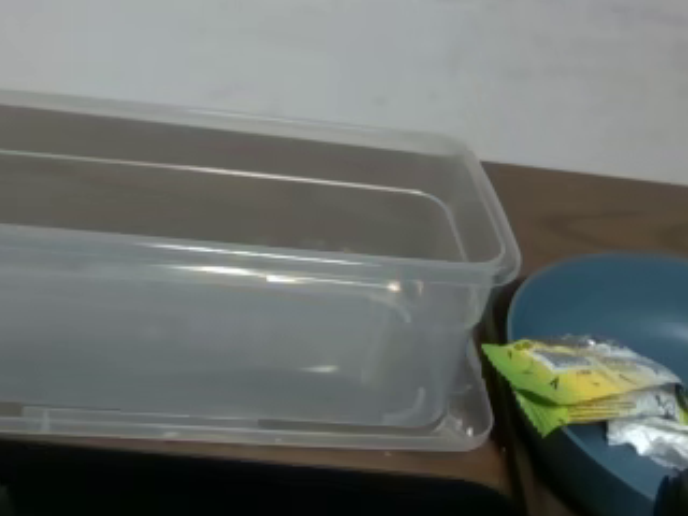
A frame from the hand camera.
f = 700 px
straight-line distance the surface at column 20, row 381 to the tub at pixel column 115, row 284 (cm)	7.5
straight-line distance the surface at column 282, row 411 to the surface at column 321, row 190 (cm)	12.8
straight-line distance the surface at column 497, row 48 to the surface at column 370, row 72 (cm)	10.4
